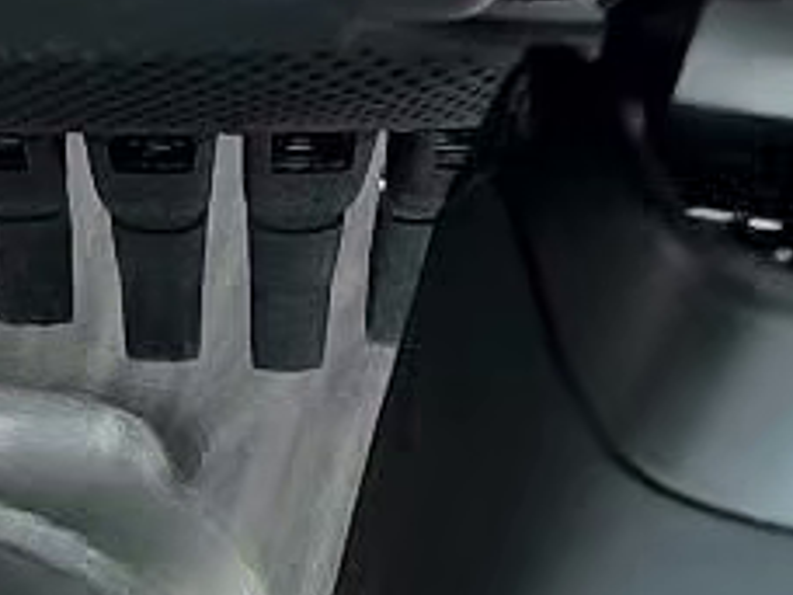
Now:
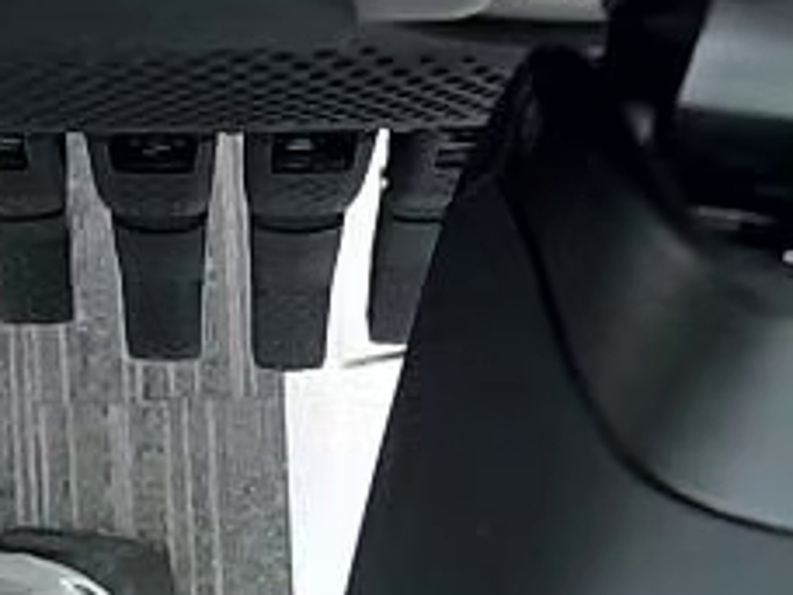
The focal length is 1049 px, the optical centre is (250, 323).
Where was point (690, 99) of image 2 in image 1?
on the gripper
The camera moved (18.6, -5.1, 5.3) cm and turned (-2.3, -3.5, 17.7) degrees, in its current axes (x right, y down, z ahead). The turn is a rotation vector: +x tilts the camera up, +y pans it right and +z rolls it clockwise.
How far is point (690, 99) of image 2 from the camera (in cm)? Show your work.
Same point in image 1: it moves with the camera, so can't triangulate
Depth by eye ≈ 5.7 cm
